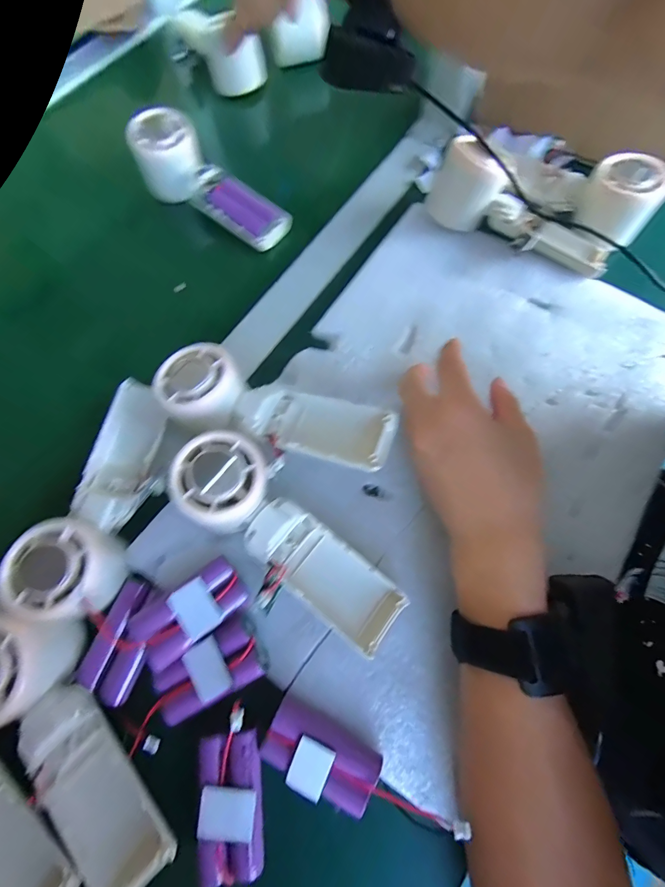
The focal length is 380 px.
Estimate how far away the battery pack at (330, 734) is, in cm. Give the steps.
Edges: (272, 719), (376, 785)
Physical size ≈ 7.0 cm
Size in pixels = √((376 − 272)² + (785 − 719)²) = 123 px
Depth = focal length × physical size ÷ size in pixels = 380 × 7.0 ÷ 123 = 21.6 cm
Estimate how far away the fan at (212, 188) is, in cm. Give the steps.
Edges: (130, 118), (268, 250)
Physical size ≈ 18.7 cm
Size in pixels = √((268 − 130)² + (250 − 118)²) = 191 px
Depth = focal length × physical size ÷ size in pixels = 380 × 18.7 ÷ 191 = 37.2 cm
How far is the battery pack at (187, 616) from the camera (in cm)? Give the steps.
Edges: (130, 640), (228, 562)
Physical size ≈ 7.8 cm
Size in pixels = √((228 − 130)² + (640 − 562)²) = 125 px
Depth = focal length × physical size ÷ size in pixels = 380 × 7.8 ÷ 125 = 23.7 cm
